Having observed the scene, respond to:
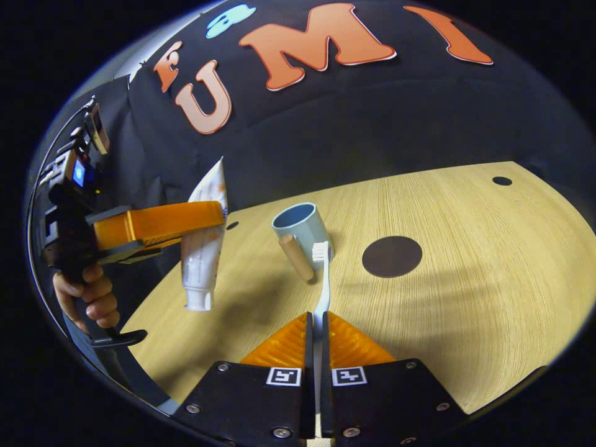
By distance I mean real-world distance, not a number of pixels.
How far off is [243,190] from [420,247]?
26.08 inches

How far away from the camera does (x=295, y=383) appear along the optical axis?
0.05m

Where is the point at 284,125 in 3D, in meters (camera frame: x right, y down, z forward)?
(-0.043, -0.323, 0.528)

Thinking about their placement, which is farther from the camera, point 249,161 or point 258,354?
point 249,161

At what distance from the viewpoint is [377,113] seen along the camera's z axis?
0.41 m

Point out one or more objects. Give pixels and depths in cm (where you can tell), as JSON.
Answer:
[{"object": "wooden table", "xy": [473, 279]}, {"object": "pale blue cup", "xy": [303, 230], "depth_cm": 30.0}, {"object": "tube", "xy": [205, 248]}, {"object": "dark round coaster", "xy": [392, 256]}, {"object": "white toothbrush", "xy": [322, 305], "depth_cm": 14.6}]

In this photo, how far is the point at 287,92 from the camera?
450mm

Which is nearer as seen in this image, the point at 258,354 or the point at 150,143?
the point at 258,354

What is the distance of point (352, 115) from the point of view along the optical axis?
17.49 inches

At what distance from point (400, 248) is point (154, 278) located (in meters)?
1.09

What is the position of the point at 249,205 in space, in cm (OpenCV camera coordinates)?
(-19.8, -8.5, 82.0)

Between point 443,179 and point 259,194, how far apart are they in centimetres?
61.3

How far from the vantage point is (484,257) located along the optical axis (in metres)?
0.20

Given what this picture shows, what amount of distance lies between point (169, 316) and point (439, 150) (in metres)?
0.84

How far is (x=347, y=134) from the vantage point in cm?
48.9

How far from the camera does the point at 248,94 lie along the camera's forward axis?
480mm

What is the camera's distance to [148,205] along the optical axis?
2.370 feet

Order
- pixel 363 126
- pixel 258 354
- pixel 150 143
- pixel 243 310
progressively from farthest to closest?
1. pixel 150 143
2. pixel 363 126
3. pixel 243 310
4. pixel 258 354
